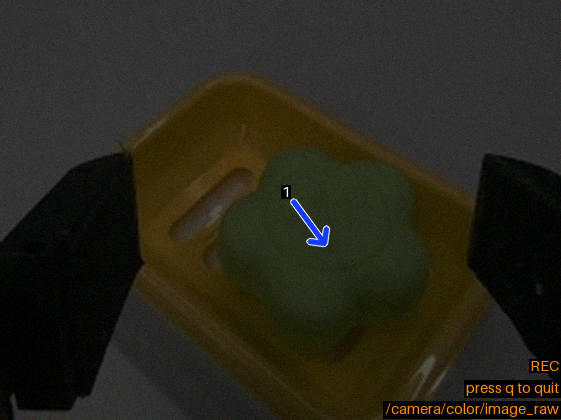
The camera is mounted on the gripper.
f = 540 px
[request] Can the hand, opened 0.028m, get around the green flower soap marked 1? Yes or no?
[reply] No
